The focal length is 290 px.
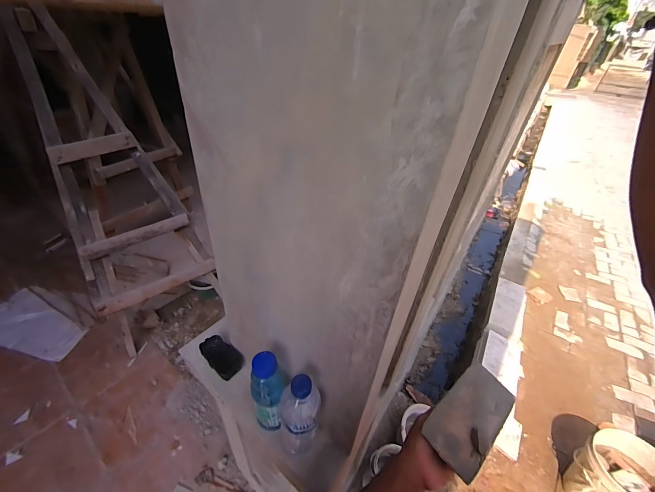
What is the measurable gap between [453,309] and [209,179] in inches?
91.36

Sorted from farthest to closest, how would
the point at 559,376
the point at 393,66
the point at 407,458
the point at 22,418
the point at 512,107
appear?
the point at 559,376 → the point at 22,418 → the point at 512,107 → the point at 407,458 → the point at 393,66

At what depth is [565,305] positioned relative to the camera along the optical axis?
2.180 m

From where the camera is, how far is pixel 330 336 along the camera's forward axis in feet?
1.364

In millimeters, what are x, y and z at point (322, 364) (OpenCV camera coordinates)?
(-9, 188, 464)

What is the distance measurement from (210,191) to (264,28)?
0.244 m

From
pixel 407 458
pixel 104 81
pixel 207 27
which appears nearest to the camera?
pixel 207 27

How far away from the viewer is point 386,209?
10.35 inches

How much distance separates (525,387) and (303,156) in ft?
6.529

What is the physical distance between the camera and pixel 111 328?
1447mm

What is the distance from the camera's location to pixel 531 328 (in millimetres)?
2007

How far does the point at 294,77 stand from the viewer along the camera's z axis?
264mm

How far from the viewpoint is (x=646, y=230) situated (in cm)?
23.1

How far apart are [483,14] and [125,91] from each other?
6.670 ft

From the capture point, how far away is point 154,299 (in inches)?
60.07

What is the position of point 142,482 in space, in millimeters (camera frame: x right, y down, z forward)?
(-676, 863, 1071)

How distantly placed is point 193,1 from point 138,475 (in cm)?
146.5

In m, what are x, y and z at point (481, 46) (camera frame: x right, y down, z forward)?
(0.090, -0.116, 0.171)

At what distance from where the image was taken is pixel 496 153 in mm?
836

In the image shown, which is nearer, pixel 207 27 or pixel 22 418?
pixel 207 27

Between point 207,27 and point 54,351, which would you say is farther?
point 54,351

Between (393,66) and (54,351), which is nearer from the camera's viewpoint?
(393,66)

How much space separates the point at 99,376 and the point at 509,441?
192.5 cm
